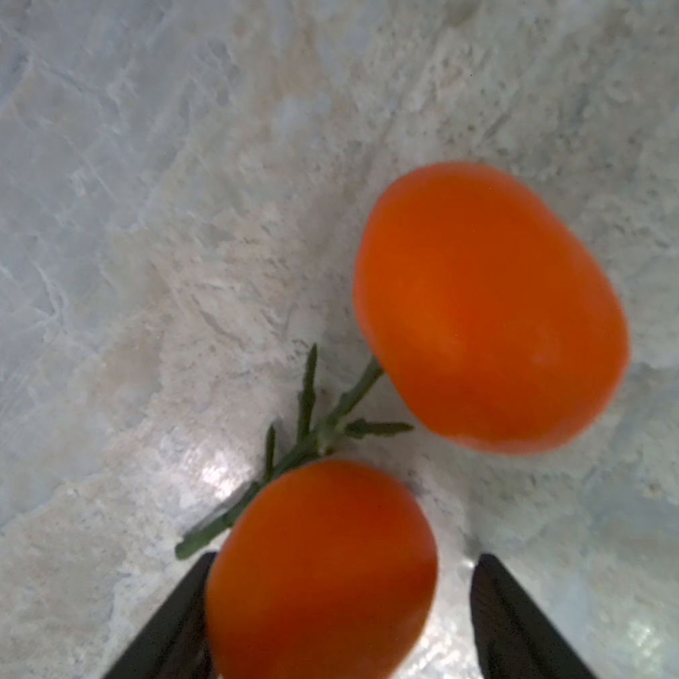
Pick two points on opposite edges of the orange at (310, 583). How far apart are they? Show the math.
True span ≈ 4.0 cm
Endpoints: (207, 583), (436, 583)
Span in the image = 436 - 207 = 229 px
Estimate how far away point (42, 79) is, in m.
0.100
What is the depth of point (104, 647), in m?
0.121
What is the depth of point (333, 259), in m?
0.097
